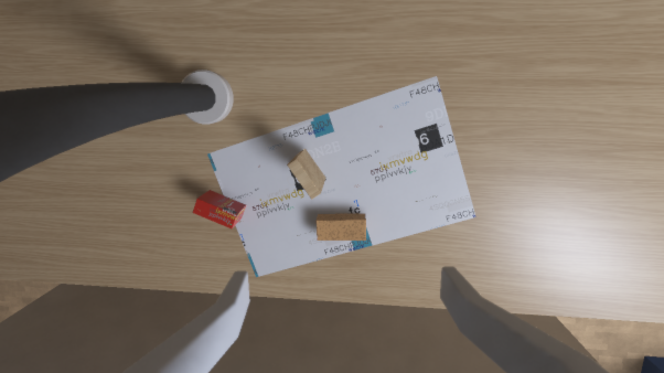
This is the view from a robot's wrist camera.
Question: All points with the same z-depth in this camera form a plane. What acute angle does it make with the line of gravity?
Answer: 74 degrees

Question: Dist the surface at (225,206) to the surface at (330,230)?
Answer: 183 mm

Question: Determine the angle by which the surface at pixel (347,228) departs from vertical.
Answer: 90 degrees

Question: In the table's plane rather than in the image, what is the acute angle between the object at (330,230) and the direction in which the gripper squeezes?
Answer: 1 degree

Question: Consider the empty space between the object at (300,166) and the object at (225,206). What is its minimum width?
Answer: 133 mm

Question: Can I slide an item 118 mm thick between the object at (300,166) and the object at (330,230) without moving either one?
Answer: no

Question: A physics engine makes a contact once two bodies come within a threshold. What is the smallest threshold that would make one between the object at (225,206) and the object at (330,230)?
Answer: 131 mm

